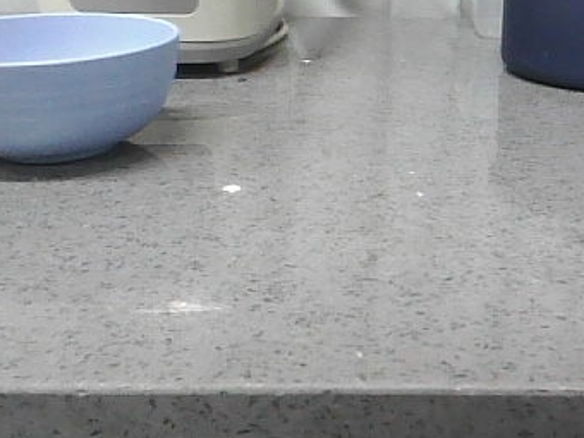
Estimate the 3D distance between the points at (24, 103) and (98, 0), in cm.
21.2
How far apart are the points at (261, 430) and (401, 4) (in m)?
0.649
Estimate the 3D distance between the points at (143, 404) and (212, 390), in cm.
2.1
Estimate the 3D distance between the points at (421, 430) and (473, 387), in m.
0.020
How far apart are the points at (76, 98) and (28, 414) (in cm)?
18.2
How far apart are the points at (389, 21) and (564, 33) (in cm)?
34.7
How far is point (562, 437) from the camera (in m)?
0.249
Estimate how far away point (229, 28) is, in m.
0.575
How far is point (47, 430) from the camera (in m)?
0.249
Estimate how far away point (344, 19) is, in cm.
88.0
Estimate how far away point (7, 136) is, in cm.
38.4
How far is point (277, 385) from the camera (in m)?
0.245
